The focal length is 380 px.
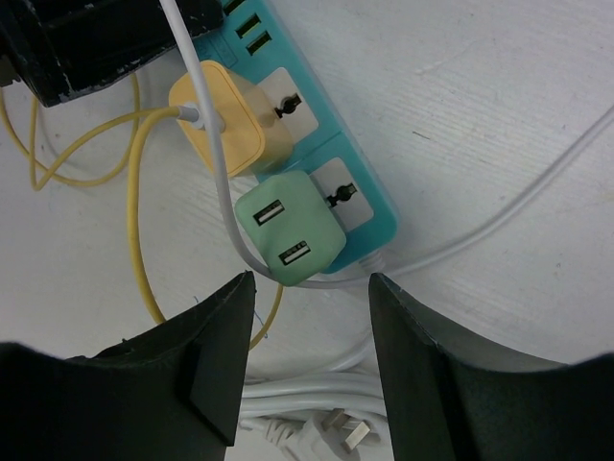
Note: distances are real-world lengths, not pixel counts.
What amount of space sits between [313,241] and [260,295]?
10.3 centimetres

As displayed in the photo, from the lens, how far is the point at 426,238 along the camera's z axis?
0.665 ft

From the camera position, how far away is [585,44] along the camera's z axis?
170mm

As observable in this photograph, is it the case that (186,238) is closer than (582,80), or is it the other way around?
(582,80)

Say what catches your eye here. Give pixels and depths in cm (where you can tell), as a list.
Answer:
- yellow adapter (230, 118): 14.2 cm
- yellow cable (134, 220)
- green adapter (290, 230): 14.1 cm

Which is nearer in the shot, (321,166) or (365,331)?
(321,166)

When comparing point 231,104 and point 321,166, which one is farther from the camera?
point 321,166

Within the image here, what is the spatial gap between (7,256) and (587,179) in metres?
0.373

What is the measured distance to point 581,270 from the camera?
18.7 cm

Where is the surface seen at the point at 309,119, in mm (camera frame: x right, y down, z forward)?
(-3, -54, 176)

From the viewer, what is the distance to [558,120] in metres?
0.178

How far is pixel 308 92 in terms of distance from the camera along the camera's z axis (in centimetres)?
17.4

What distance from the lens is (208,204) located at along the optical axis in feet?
0.751

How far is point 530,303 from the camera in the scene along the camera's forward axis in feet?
0.643

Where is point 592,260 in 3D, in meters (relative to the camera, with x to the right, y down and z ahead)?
(0.138, 0.012, 0.185)

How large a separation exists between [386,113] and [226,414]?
0.158 meters

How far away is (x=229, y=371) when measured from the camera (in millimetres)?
105

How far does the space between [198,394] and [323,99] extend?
0.455 ft
